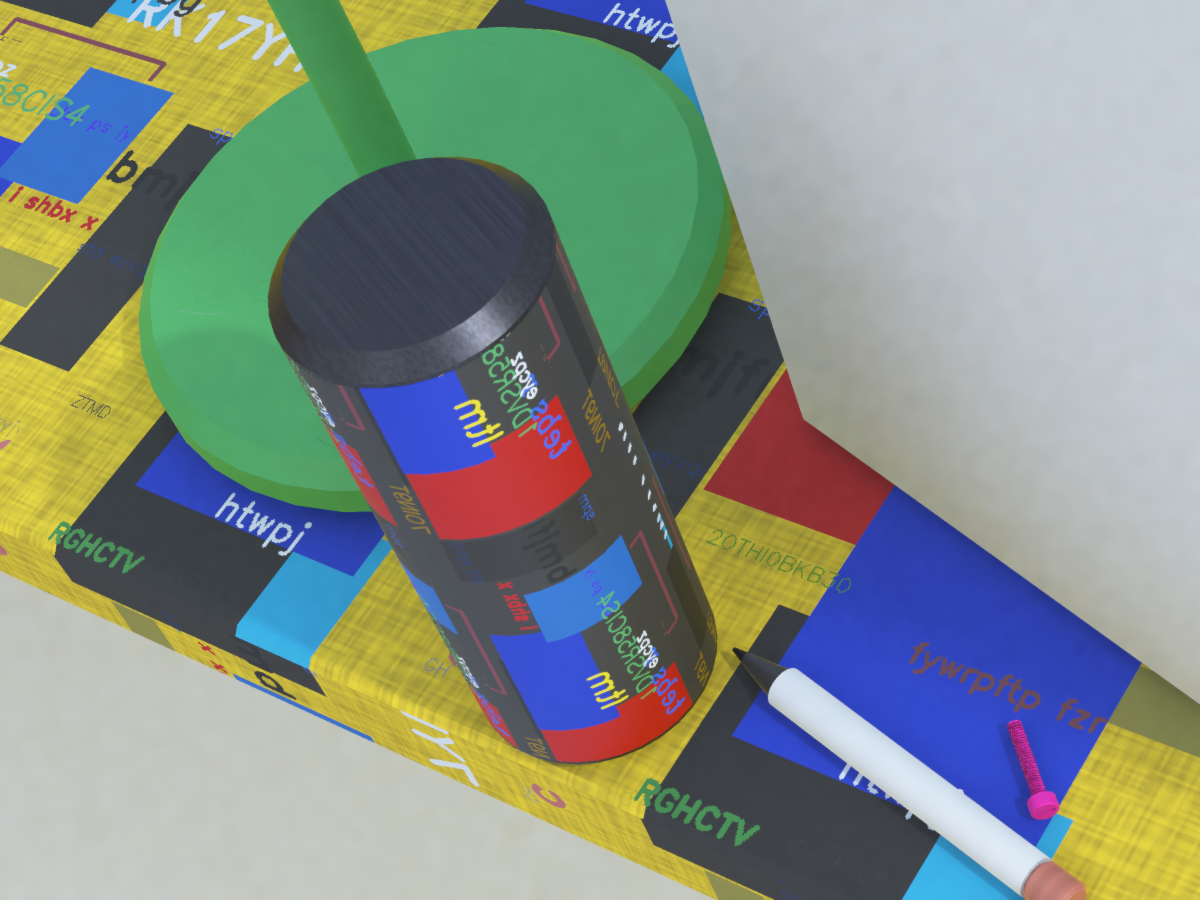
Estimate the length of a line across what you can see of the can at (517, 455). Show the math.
Actual size ~ 5.2 cm
Endpoints: (374, 515), (629, 409)
Size in pixels = sqrt((629 - 374)**2 + (515 - 409)**2) = 276 px
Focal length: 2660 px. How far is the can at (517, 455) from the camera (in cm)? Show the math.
Depth = focal length * actual size / size in pixels = 2660 * 5.2 / 276 = 50.1 cm
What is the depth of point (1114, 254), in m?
0.422
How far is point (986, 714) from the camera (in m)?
0.535
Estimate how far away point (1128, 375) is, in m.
0.447
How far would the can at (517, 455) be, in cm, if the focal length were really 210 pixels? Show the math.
Depth = focal length * actual size / size in pixels = 210 * 5.2 / 276 = 4.0 cm
